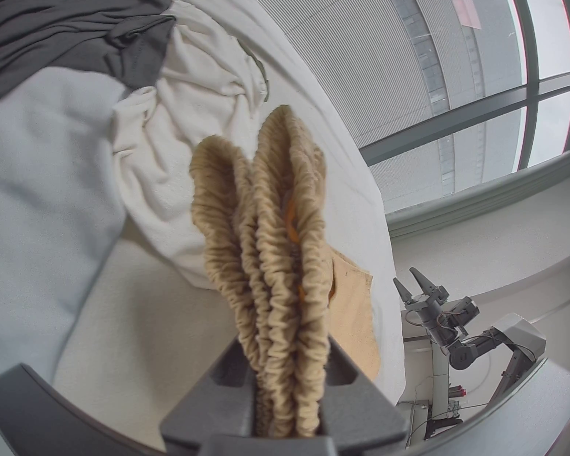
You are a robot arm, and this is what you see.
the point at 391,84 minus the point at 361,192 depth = 18.7 centimeters
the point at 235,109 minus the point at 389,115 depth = -93.7 centimeters
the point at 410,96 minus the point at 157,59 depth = 84.9 centimeters
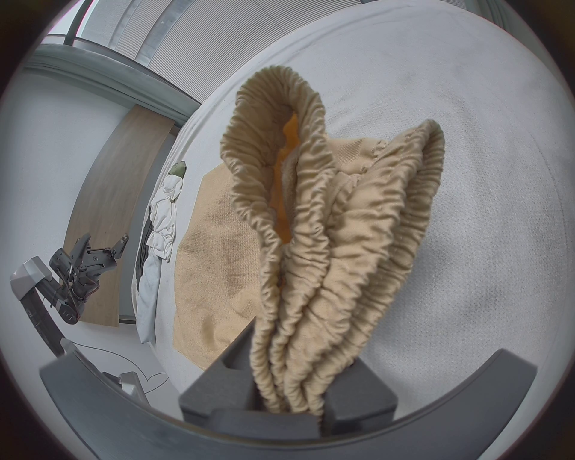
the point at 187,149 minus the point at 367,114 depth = 38.7 centimeters
